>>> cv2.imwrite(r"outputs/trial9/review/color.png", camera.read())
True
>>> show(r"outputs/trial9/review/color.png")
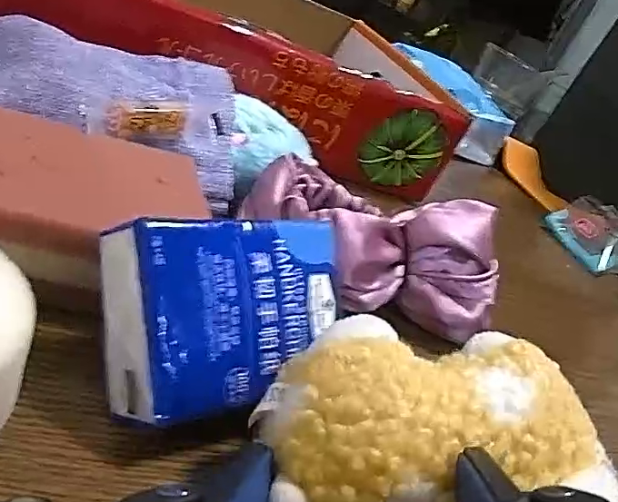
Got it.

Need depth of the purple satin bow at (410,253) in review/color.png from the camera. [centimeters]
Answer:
28.9
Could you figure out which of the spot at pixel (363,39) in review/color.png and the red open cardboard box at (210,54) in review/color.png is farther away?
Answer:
spot at pixel (363,39) in review/color.png
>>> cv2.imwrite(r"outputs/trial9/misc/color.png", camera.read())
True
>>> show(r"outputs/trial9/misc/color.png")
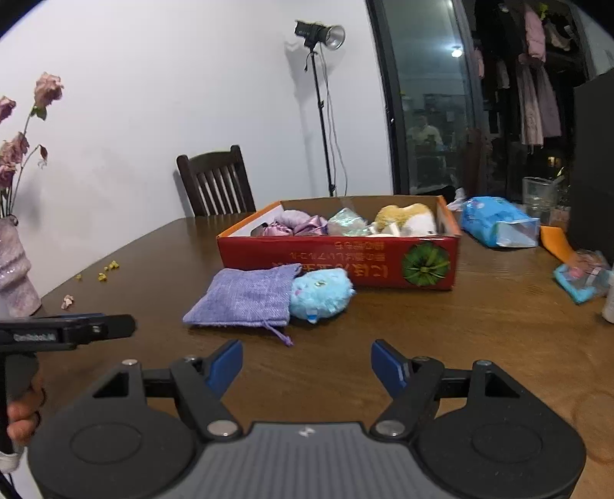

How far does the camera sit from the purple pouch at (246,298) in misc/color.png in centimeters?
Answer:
30.7
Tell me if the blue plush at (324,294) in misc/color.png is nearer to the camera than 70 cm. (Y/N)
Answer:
Y
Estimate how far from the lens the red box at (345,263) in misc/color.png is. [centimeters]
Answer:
34.0
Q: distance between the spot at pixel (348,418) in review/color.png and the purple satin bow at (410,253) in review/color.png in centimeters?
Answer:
14.8
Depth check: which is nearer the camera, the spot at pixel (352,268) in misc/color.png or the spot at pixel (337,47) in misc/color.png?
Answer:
spot at pixel (352,268) in misc/color.png
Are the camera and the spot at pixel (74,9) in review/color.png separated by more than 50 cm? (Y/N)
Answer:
N
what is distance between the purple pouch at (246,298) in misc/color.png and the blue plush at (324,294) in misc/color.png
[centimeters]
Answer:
8.6
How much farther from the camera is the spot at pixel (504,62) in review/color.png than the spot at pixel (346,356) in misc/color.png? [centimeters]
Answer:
48.3
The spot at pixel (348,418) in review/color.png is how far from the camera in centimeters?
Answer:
15.1
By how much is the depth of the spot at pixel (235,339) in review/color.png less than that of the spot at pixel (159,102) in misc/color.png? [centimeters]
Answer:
60.0
